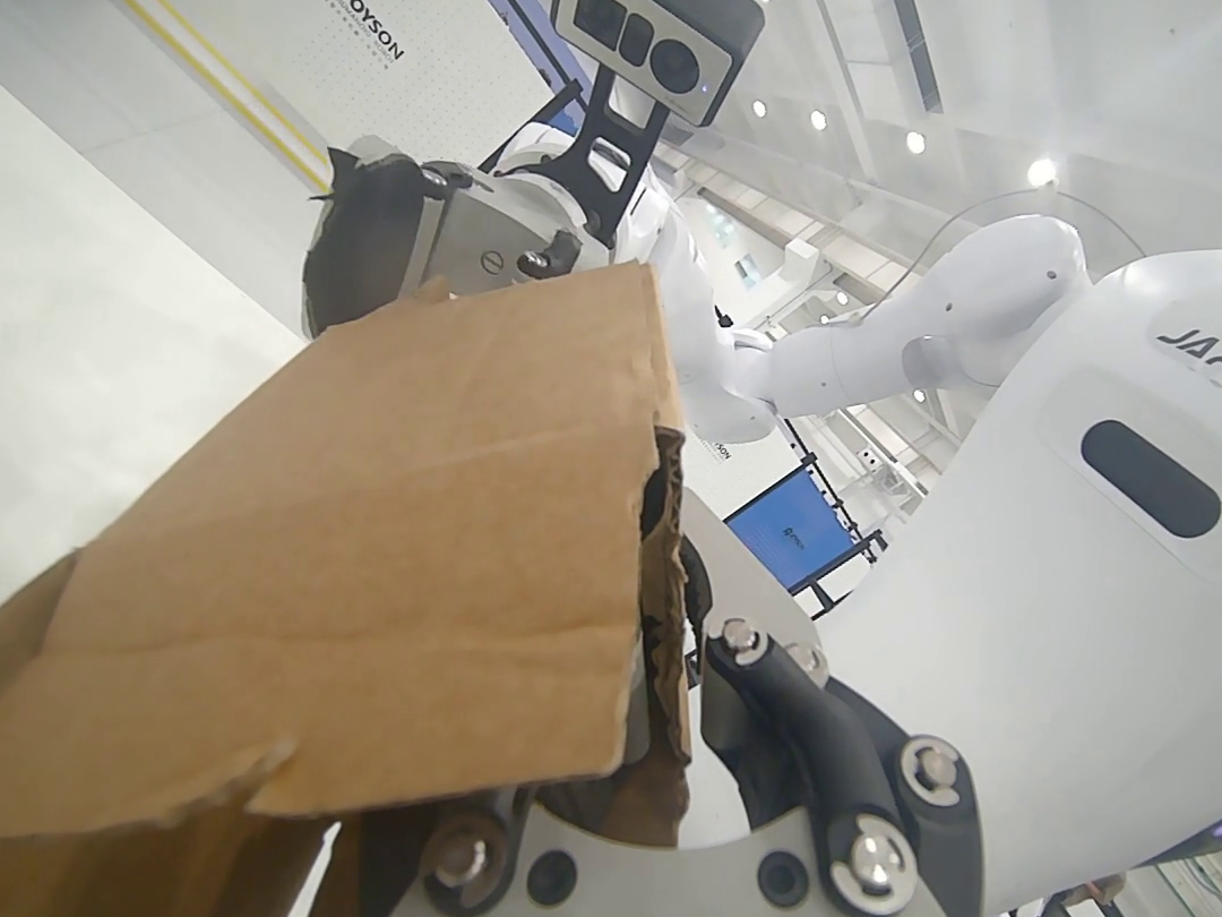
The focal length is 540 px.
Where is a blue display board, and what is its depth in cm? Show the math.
Pixel: (790, 525)
Opposite edges: (764, 492), (818, 571)
Size in the image = √((818 - 764)² + (571 - 492)²) = 96 px
Real size ≈ 71.6 cm
Distance from the camera = focal length × real size / size in the image = 540 × 71.6 / 96 = 402.8 cm
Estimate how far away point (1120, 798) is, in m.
0.231
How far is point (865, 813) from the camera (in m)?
0.065
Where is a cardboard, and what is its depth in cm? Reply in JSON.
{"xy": [323, 625], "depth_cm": 6.9}
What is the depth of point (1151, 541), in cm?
22.5
